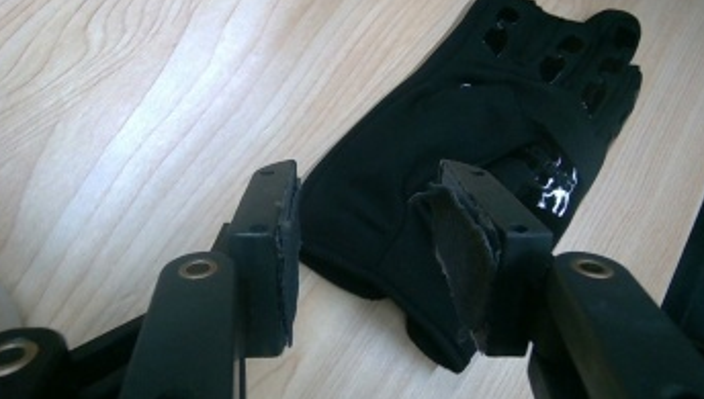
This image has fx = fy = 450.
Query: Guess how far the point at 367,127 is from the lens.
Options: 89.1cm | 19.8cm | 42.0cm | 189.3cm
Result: 19.8cm
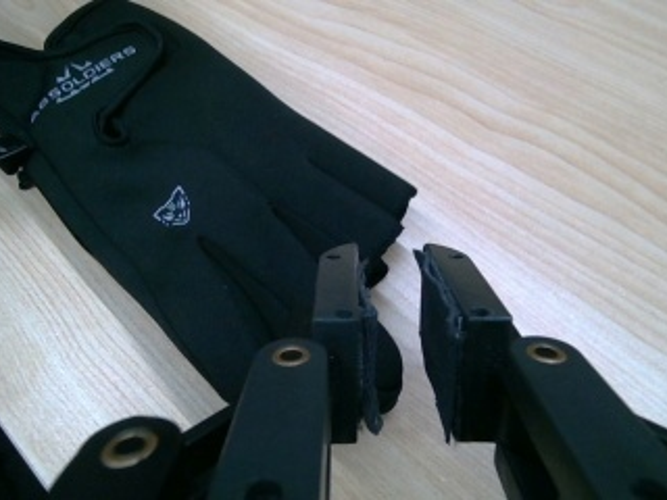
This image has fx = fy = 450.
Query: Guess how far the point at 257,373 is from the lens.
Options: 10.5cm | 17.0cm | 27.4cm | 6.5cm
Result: 6.5cm
